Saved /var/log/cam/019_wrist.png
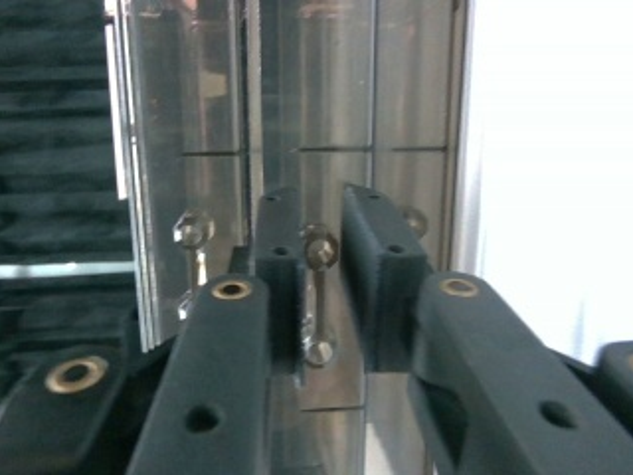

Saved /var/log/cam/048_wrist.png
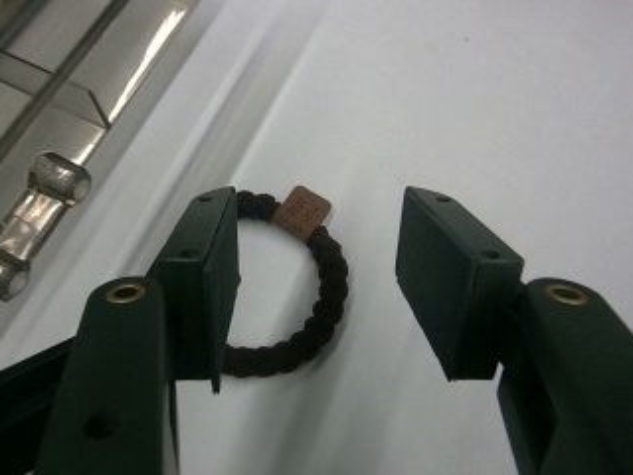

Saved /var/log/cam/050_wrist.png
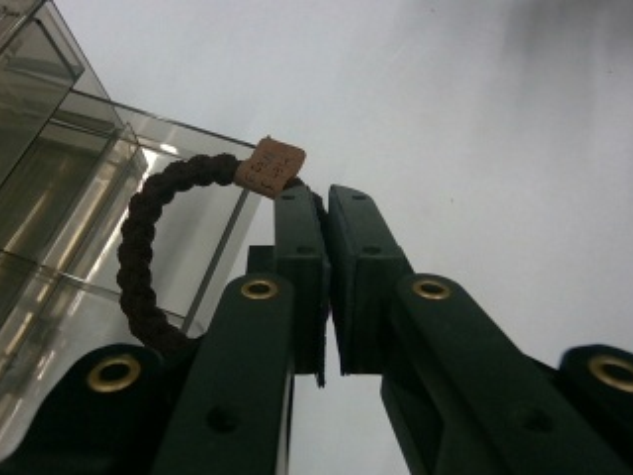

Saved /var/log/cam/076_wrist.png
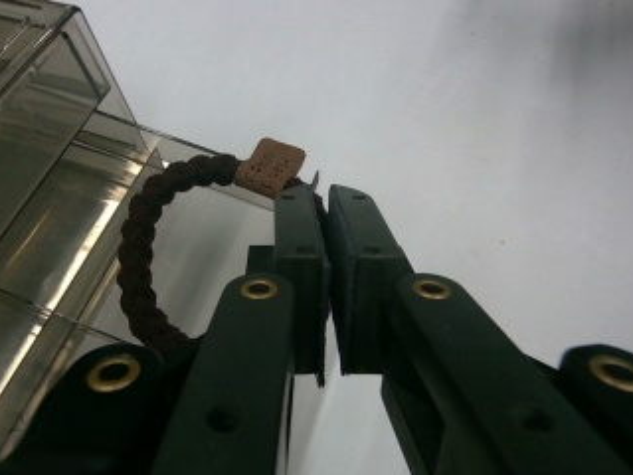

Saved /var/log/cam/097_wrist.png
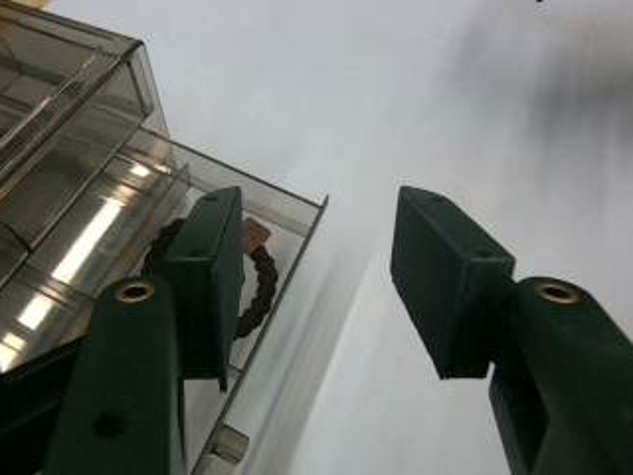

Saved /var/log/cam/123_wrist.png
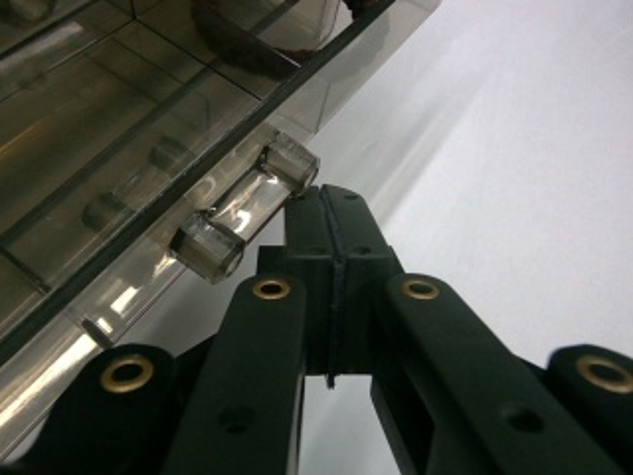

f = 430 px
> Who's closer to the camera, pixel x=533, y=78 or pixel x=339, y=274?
Pretty sure it's pixel x=339, y=274.
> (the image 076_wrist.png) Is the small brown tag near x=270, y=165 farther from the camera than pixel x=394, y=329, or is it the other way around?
The small brown tag near x=270, y=165 is more distant.
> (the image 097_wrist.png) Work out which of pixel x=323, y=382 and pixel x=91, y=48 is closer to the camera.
Pixel x=91, y=48 is closer.
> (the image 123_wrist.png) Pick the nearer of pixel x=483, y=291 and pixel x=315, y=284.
That's pixel x=315, y=284.
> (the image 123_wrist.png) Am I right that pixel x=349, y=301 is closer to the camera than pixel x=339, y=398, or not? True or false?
True.
